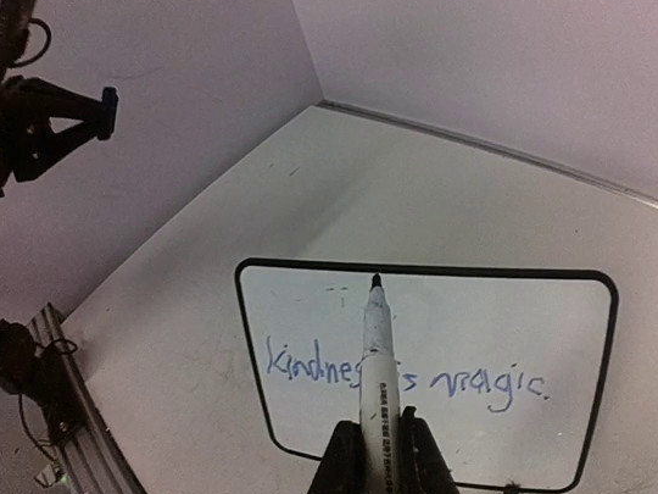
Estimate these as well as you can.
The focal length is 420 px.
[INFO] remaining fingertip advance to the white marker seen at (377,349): 2 cm
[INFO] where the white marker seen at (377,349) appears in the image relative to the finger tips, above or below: above
